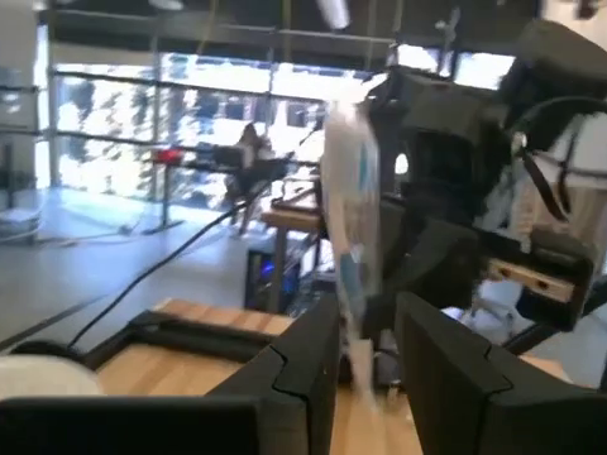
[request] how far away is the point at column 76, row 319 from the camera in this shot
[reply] Somewhere near 2.41 m.
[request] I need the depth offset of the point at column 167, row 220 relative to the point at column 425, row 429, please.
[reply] by 4.32 m
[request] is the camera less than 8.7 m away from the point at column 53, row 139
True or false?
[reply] True.
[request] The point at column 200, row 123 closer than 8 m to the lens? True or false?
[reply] True.
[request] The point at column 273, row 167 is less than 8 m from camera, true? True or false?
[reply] True.
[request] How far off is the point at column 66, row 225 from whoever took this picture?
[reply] I'd say 4.02 m.
